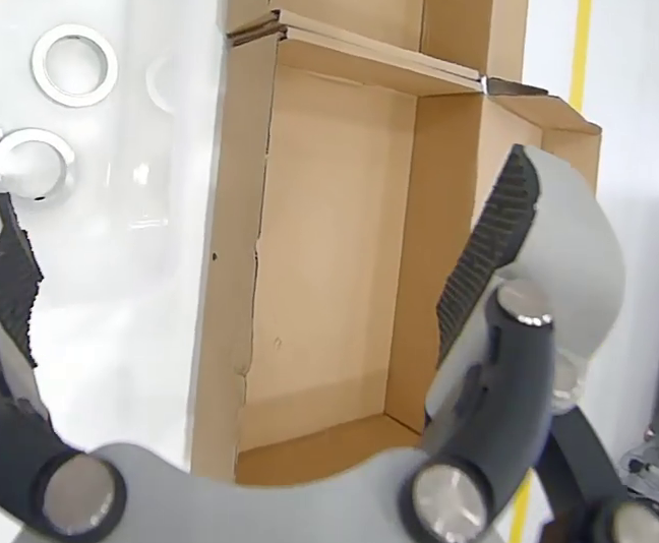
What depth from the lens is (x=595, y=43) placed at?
5.834 feet

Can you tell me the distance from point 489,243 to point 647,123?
2505mm

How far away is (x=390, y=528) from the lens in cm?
6.3

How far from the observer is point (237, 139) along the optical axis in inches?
12.16

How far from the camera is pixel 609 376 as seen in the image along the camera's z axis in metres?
2.358

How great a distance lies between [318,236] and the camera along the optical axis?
415 millimetres

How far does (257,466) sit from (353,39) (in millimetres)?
322

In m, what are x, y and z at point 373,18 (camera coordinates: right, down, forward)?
(0.038, -0.214, 0.392)

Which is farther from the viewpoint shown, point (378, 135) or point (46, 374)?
point (378, 135)

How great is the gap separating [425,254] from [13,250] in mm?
399

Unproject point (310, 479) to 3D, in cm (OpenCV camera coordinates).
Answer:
(-1.7, 15.5, 40.7)

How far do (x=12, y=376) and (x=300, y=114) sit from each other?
1.076ft

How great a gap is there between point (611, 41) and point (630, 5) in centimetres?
20.8

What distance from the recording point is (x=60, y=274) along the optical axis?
0.985ft

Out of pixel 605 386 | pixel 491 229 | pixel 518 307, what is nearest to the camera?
pixel 518 307

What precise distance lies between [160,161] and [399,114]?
0.742ft

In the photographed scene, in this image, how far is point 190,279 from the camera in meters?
0.355

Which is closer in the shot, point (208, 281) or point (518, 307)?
point (518, 307)

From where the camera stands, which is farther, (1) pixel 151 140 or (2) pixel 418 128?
(2) pixel 418 128

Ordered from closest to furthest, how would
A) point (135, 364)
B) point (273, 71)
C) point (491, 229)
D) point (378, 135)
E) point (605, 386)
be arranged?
point (491, 229) → point (273, 71) → point (135, 364) → point (378, 135) → point (605, 386)

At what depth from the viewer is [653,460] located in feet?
9.353

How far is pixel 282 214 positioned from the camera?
1.269 feet

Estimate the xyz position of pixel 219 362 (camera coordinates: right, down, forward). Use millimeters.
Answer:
(-77, 61, 345)
